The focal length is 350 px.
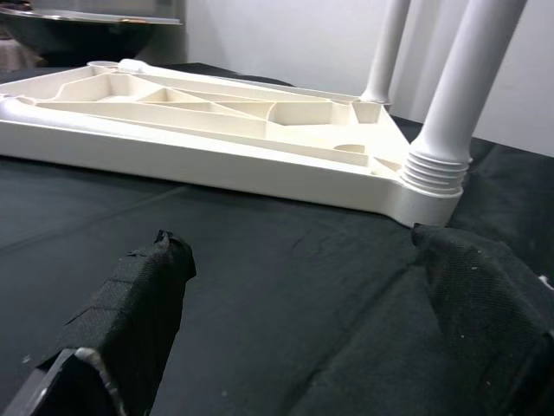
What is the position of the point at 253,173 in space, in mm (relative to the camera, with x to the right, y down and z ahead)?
(-22, -28, 311)

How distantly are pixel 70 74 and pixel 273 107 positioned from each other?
29.5 centimetres

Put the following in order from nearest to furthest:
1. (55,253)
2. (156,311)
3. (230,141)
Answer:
(156,311)
(55,253)
(230,141)

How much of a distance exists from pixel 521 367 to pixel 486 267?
0.020 m

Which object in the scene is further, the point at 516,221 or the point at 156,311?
the point at 516,221

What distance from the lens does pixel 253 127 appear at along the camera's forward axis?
1.344 feet

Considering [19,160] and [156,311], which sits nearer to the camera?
[156,311]

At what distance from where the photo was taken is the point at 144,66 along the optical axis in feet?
1.911

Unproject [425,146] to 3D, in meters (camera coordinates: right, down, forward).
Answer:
(0.114, -0.046, 0.276)

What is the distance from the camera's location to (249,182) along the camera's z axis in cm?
31.6

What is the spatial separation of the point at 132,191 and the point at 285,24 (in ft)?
1.964

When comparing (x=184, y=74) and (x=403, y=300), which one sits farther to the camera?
(x=184, y=74)

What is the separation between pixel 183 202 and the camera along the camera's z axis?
11.82 inches

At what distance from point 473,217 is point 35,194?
381 mm

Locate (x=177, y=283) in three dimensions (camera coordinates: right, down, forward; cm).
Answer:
(-2.6, 2.0, 9.2)

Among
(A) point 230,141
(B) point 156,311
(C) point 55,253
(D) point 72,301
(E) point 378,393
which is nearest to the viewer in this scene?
(B) point 156,311

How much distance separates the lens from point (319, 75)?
29.32 inches

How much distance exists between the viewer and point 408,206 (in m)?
0.291

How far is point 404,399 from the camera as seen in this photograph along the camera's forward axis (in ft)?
0.527

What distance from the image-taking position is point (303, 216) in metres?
0.301

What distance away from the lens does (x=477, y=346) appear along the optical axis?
73mm

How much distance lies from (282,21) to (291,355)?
745mm

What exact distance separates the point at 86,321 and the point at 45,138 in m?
0.327
